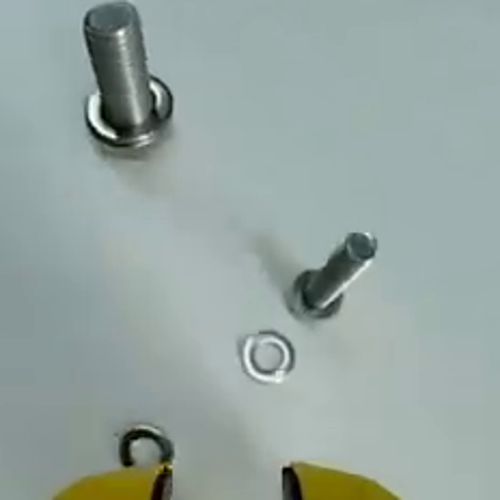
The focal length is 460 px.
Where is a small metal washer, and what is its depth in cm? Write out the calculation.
Position in the image: (266, 341)
Endpoints: (240, 356), (294, 356)
Span in pixels = 294 - 240 = 54 px
Physical span ≈ 2.0 cm
Distance = focal length × physical span / span in pixels = 460 × 2.0 / 54 = 17.0 cm
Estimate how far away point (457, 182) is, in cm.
19.2
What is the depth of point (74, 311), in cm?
17.0
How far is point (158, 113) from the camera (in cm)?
18.1
